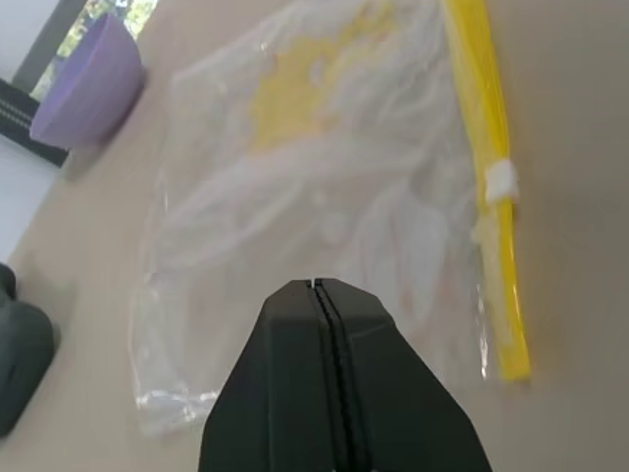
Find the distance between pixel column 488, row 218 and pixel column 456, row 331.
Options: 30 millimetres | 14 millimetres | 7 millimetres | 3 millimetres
30 millimetres
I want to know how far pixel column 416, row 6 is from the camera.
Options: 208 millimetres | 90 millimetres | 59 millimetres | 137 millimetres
208 millimetres
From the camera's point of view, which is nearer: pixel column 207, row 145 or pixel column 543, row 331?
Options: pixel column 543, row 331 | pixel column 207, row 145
pixel column 543, row 331
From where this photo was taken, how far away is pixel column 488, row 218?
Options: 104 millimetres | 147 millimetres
147 millimetres
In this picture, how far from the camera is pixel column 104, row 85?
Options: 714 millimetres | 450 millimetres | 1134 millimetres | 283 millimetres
450 millimetres
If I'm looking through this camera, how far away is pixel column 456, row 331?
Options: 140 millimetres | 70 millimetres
140 millimetres
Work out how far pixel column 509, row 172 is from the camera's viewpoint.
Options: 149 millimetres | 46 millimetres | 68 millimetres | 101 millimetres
149 millimetres
